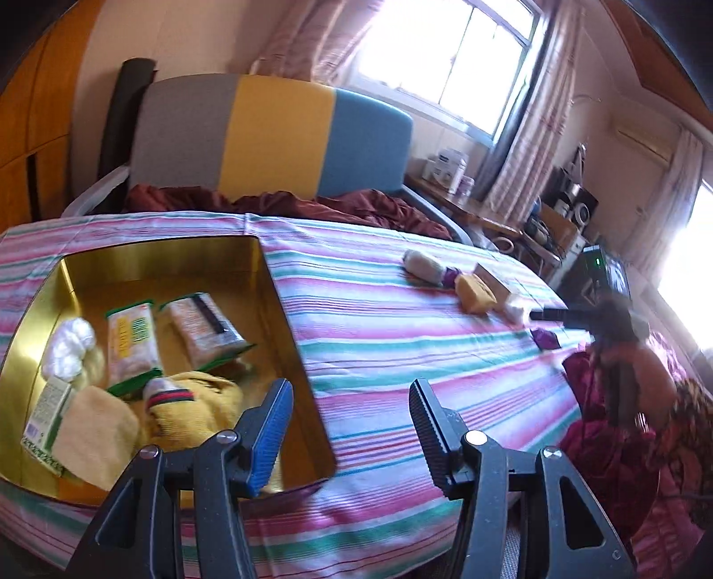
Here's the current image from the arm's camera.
Tell me how far into the scene the yellow cloth near 195,414 sits, measured from the camera. Give it in cm. Number only. Answer NOT_FOUND if you can't see it. -> 12.7
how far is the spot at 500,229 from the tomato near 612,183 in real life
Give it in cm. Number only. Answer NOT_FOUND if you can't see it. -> NOT_FOUND
